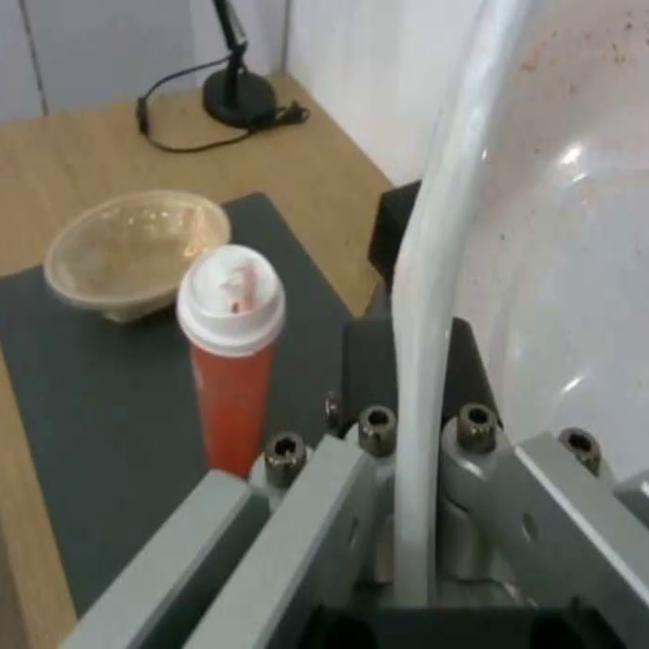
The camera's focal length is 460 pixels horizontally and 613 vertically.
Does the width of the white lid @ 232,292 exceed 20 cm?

no

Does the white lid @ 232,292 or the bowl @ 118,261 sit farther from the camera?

the bowl

